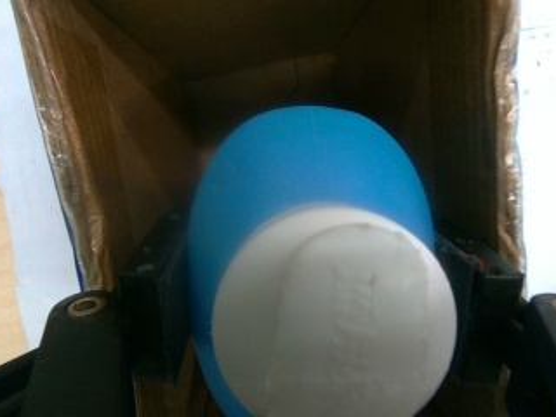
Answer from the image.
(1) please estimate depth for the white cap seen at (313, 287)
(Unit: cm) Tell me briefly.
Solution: Close to 5.9 cm.
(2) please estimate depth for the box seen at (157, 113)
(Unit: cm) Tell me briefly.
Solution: Close to 14.9 cm.
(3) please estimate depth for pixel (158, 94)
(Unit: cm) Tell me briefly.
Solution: Close to 15.5 cm.
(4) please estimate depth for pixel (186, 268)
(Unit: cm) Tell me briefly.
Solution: Close to 8.2 cm.
